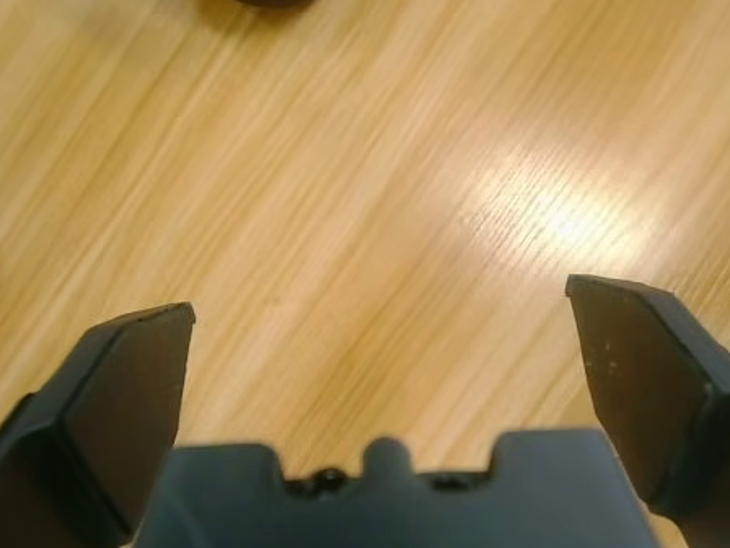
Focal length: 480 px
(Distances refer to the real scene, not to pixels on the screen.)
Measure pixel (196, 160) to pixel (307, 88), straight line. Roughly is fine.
6 cm
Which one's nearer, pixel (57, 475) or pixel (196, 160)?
Pixel (57, 475)
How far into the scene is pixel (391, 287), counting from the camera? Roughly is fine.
22 cm
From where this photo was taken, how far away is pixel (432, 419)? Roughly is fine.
22 cm
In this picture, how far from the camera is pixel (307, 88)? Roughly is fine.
23 cm
